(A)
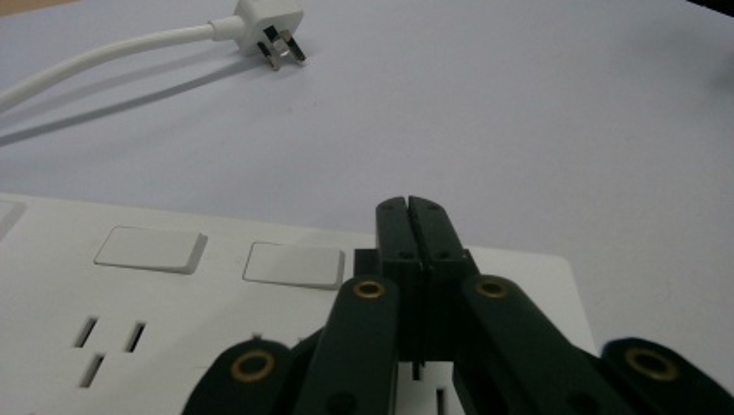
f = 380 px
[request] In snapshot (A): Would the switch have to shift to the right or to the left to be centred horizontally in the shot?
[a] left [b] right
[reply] b
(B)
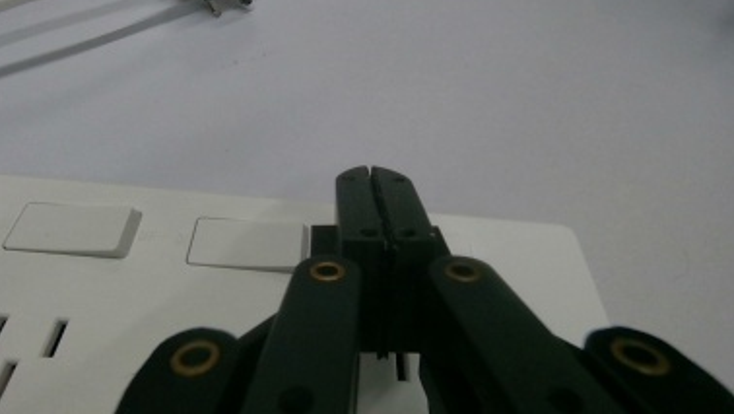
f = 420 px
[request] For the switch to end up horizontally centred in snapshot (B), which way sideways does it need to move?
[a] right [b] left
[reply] a
